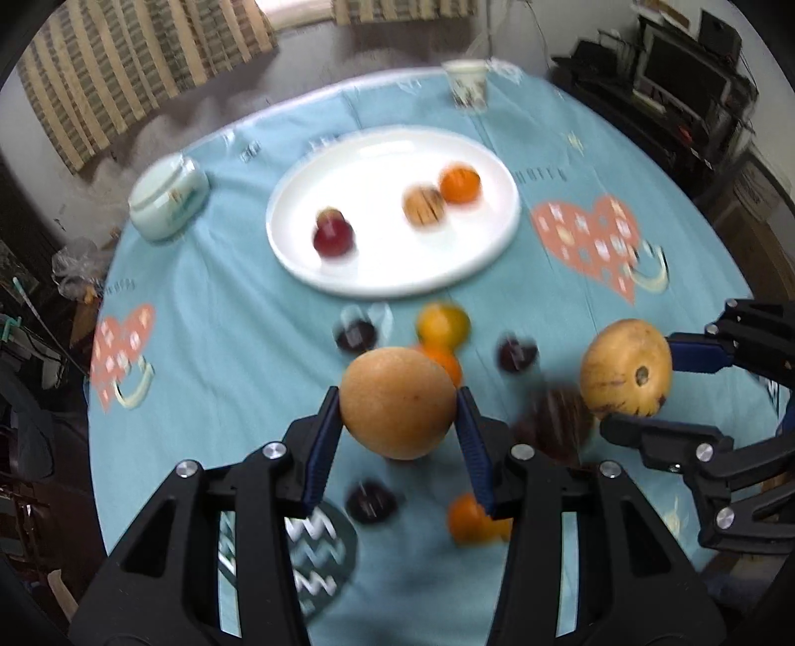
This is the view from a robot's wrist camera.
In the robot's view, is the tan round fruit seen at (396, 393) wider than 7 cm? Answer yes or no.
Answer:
no
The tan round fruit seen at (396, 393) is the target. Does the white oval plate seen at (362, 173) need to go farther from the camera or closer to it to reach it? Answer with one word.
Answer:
closer
